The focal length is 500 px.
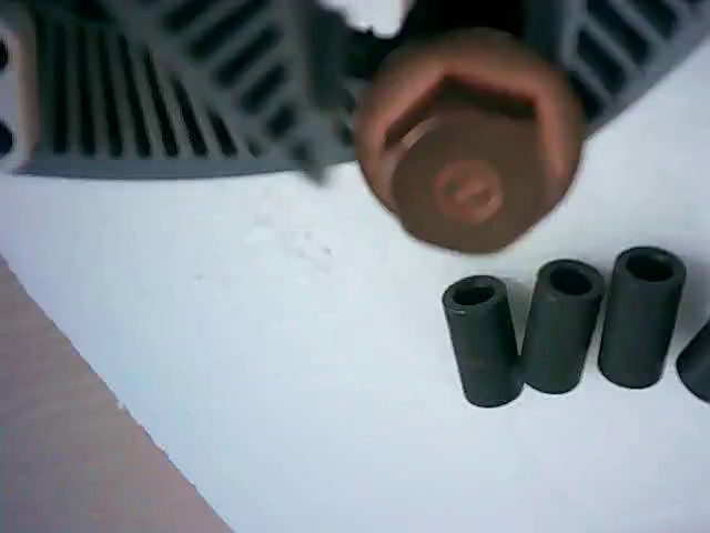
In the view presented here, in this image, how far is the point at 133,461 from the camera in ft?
0.651

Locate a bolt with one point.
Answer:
[472,138]

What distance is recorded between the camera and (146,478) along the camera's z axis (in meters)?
0.197

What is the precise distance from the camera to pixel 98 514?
186 millimetres

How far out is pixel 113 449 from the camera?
19.9 centimetres
